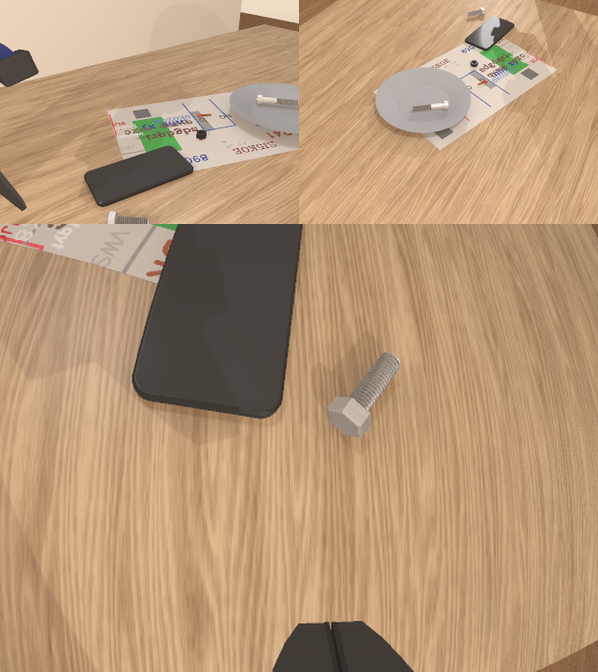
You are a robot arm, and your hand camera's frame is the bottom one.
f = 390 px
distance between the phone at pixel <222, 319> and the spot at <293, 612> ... 0.140 m
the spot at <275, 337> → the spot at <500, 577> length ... 0.182 m
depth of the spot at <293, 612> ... 0.165 m
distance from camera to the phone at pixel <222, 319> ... 0.175 m
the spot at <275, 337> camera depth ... 0.180 m
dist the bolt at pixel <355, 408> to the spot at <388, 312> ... 0.077 m
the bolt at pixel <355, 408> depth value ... 0.172 m
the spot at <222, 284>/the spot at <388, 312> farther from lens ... the spot at <388, 312>
